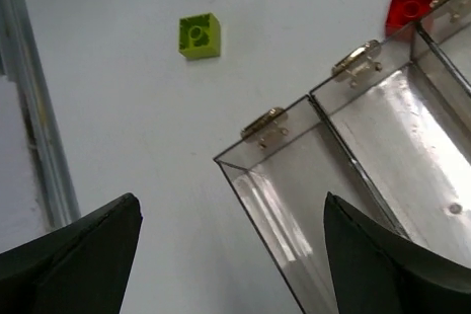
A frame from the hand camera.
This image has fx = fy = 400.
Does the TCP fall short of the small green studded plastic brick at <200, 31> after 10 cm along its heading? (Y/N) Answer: Y
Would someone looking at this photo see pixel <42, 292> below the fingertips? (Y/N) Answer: Y
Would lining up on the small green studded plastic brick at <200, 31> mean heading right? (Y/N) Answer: N
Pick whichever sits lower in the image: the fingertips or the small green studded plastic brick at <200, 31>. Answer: the fingertips
